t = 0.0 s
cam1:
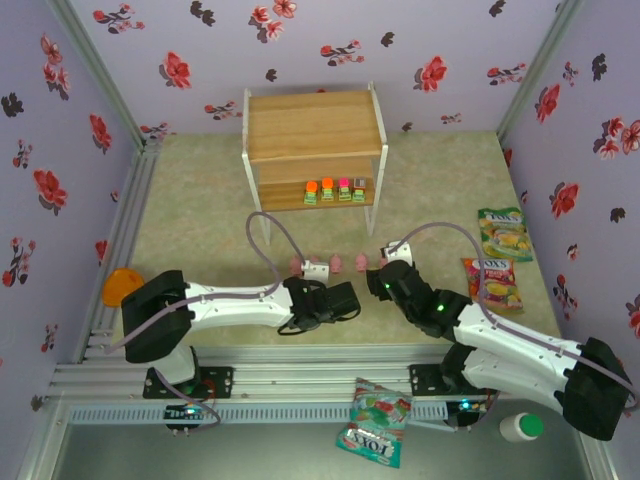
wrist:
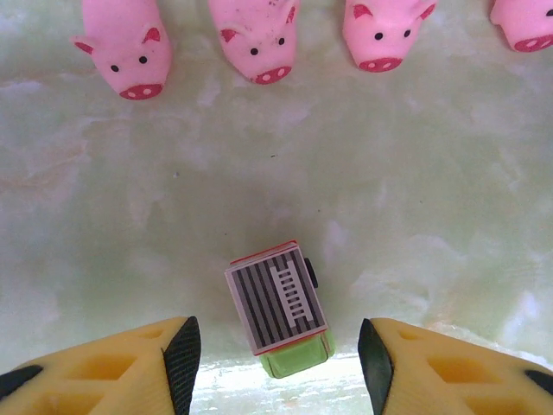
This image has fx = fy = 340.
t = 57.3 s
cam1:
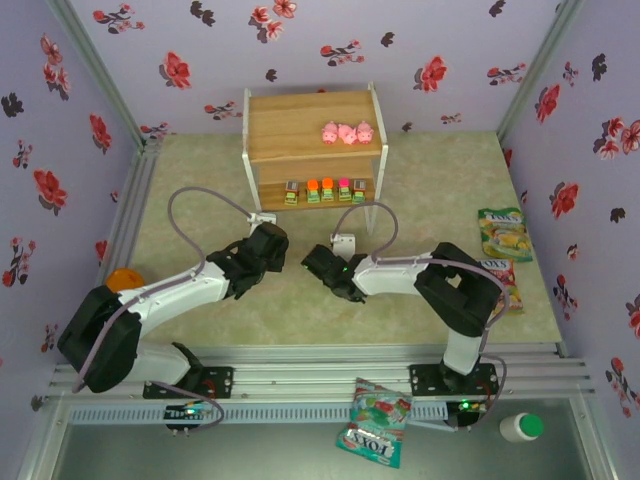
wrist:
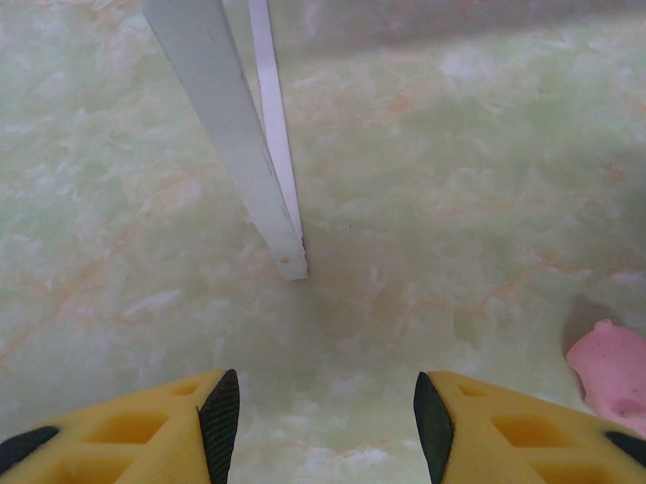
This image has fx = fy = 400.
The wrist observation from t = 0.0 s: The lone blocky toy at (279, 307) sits 14 millimetres from the gripper's fingertips.
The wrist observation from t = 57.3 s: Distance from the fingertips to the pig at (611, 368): 132 millimetres.
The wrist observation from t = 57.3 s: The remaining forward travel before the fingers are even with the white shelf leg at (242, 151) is 23 millimetres.
